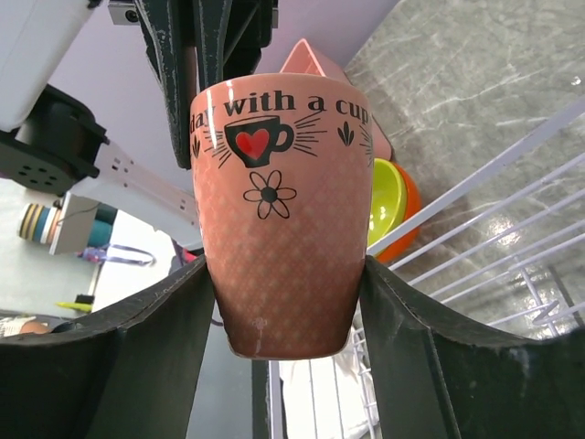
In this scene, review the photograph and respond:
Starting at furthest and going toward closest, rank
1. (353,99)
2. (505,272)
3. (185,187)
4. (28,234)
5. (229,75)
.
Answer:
1. (28,234)
2. (185,187)
3. (505,272)
4. (229,75)
5. (353,99)

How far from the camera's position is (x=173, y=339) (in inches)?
3.89

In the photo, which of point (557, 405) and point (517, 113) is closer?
point (557, 405)

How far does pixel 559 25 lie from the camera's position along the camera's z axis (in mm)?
314

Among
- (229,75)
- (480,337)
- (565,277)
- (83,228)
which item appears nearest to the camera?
(480,337)

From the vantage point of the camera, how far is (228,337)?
0.122 meters

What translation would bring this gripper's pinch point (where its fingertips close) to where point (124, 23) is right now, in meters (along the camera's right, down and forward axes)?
(-0.079, -0.112, 0.023)

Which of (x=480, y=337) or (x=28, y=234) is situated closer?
(x=480, y=337)

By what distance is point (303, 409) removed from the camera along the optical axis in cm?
44.5

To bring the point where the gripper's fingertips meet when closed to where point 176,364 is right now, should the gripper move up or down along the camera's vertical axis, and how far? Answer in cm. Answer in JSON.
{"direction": "down", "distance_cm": 2.4}

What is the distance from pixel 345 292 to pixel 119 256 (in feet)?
8.987

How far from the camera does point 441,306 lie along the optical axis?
0.089 metres

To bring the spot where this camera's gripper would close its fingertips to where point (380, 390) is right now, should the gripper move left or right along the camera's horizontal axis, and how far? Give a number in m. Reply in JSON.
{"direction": "right", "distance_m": 0.030}

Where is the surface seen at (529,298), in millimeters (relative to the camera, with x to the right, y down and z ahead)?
(177, 62, 274)

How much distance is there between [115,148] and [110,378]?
16.81 inches

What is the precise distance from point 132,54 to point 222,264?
644 mm

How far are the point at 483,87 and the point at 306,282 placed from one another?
0.350 m

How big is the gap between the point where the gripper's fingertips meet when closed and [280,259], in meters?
0.043

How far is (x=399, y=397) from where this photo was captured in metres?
0.089

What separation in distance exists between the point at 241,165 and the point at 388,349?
6.7 centimetres

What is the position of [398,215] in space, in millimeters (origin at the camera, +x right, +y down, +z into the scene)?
(90, -2, 325)

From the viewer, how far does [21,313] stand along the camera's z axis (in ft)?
7.314

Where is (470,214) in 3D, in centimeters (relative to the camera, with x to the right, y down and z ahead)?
(16.1, -0.3, 33.7)

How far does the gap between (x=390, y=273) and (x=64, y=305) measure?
8.879 feet

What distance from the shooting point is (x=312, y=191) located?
0.106 meters

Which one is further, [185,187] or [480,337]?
[185,187]

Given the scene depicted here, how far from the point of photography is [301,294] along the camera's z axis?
0.357ft
